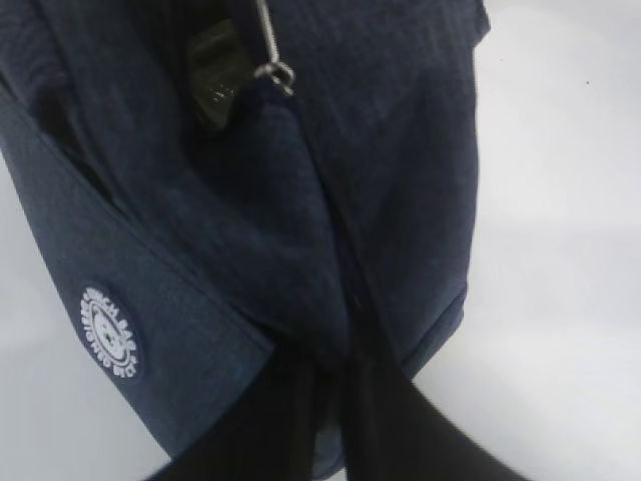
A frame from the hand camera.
In the actual world, pixel x=487, y=223 is how far from pixel x=587, y=232?

About 5.6 cm apart.

distance camera pixel x=577, y=247

Depth: 27.9 cm.

In the actual world, pixel x=577, y=247 is how far from pixel x=288, y=417?

Just about 25.2 cm.

Work out how much farther pixel x=487, y=223 lies from the camera than pixel x=440, y=369 does.

4.1 cm more distance.

which one closer to camera, pixel x=503, y=126 or pixel x=288, y=417?

Pixel x=288, y=417, by the look of it.

